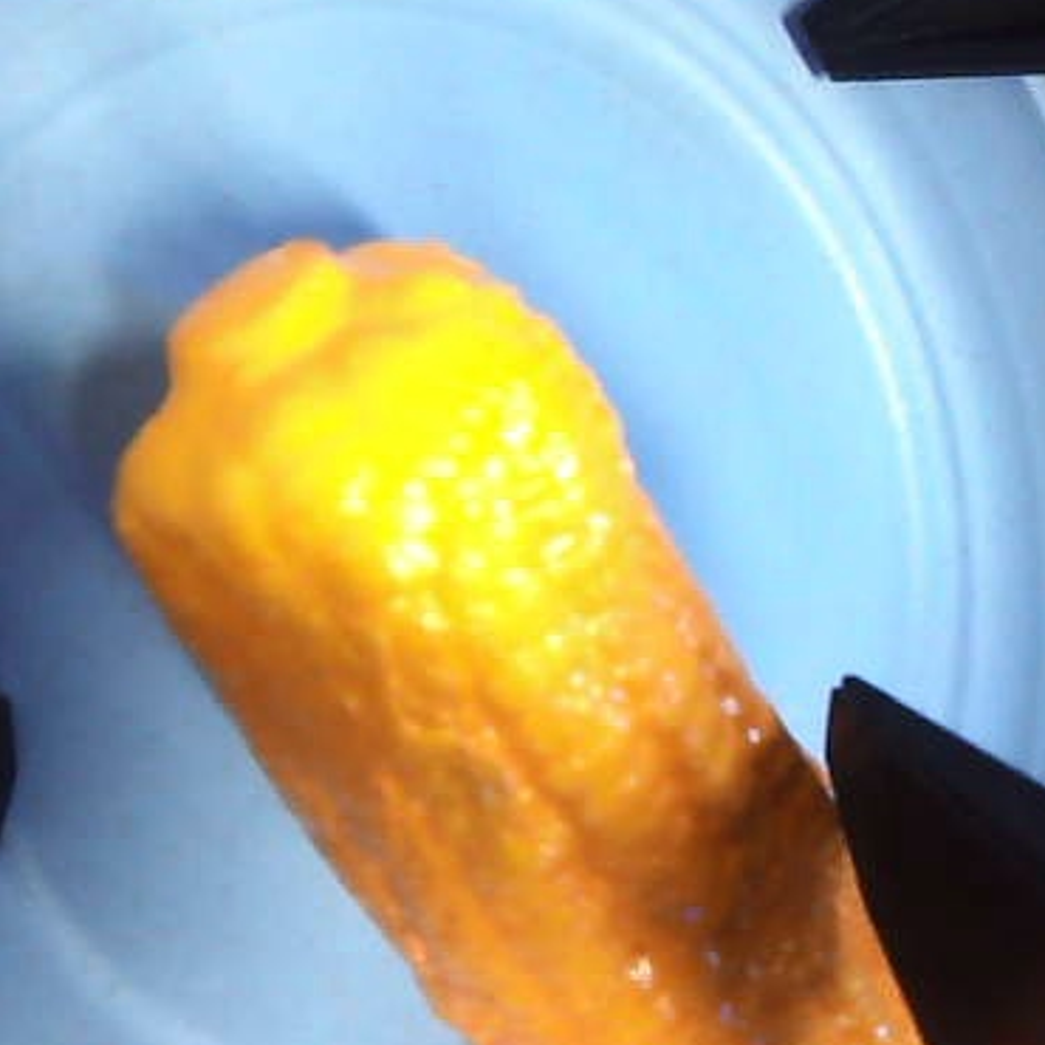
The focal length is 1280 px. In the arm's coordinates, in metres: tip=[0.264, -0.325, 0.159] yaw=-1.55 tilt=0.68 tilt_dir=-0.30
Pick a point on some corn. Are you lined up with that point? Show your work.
Corn: at (461, 636)
Spot straight below the gripper: (435, 719)
Offset right in the image ≈ -0.002 m
Offset up in the image ≈ 0.006 m
Image right, in the arm's axes = (cos(yaw), sin(yaw)) = (cos(-1.55), sin(-1.55)) = (0.021, -1.000)
Image up, in the arm's axes = (-sin(yaw), cos(yaw)) = (1.000, 0.021)
Move = offset right × image right + offset up × image up = -0.002 × (0.021, -1.000) + 0.006 × (1.000, 0.021) = (0.006, 0.002) m
New position = tip + move = (0.264, -0.325) + (0.006, 0.002) = (0.270, -0.323) m
Length of the move = √(0.006² + 0.002²) = 0.006 m
Lined up (within 0.02 m)? 0.006 < 0.02, so yes
